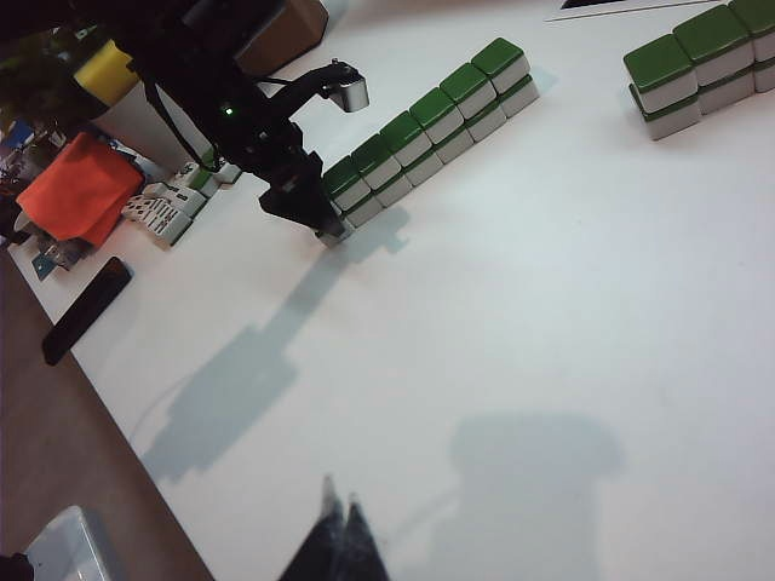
The real width of the orange cloth at <80, 188> is roughly 16 centimeters.
From the black phone at <85, 309> to the orange cloth at <80, 188> it is 22 centimeters.
The distance from the camera to the black phone at <85, 309> is 74 centimeters.
The depth of the orange cloth at <80, 188> is 85 centimeters.
